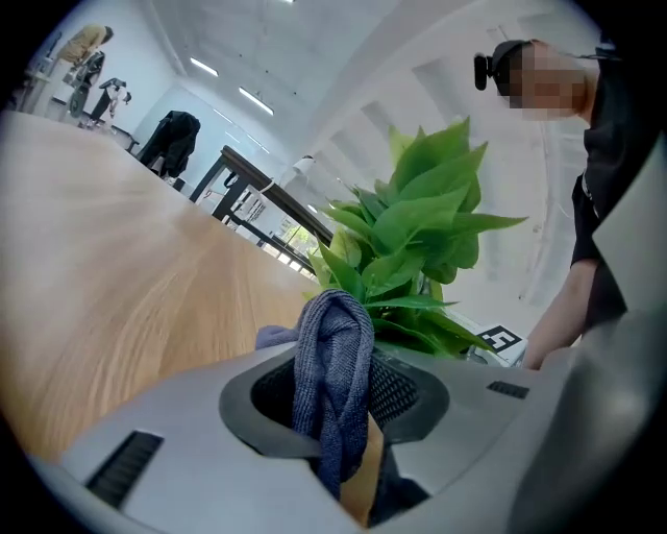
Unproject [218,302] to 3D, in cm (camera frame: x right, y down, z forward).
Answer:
(-15.5, 5.1, 18.4)

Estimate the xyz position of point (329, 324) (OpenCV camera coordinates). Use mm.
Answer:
(-2, 35, 91)

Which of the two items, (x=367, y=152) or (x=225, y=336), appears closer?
(x=225, y=336)

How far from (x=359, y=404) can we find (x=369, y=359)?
0.028 m

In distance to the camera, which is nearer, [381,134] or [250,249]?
[250,249]

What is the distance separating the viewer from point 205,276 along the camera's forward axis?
0.206m

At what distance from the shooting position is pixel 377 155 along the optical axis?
302.4 centimetres

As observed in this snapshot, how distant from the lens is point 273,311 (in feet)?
0.889

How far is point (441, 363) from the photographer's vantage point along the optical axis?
66mm

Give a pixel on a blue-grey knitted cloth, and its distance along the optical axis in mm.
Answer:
(334, 350), 85 mm

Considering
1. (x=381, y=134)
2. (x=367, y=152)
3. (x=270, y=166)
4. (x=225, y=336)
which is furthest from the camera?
(x=270, y=166)

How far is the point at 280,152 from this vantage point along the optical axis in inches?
152.58

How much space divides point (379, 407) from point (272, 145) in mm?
5376

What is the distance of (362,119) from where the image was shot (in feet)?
7.962

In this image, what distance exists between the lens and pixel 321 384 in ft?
0.252

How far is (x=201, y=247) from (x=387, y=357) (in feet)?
1.180

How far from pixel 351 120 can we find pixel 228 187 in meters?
3.310

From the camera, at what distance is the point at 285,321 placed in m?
0.269

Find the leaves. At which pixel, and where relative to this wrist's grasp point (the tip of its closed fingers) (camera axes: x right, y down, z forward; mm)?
(418, 250), offset (59, -65, 5)
